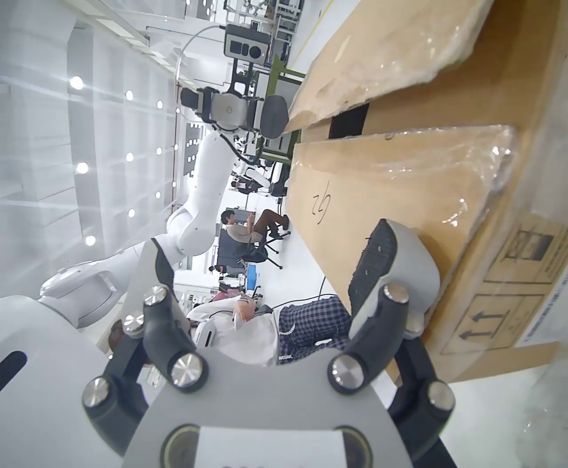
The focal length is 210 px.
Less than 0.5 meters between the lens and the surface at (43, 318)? Yes
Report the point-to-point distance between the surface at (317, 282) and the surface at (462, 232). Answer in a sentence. As the crow flies, the surface at (317, 282) to the surface at (462, 232) is 2.028 meters.
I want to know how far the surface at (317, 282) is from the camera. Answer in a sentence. The surface at (317, 282) lies at roughly 2.003 meters from the camera.
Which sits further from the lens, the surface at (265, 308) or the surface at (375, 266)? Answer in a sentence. Looking at the surface at (375, 266) and the surface at (265, 308), the one further back is the surface at (265, 308).
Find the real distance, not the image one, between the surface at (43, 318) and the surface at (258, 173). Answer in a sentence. The 3D distance between the surface at (43, 318) and the surface at (258, 173) comes to 3.267 meters.
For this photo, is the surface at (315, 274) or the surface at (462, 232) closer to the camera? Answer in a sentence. In the comparison between the surface at (315, 274) and the surface at (462, 232), the closer to the camera is the surface at (462, 232).
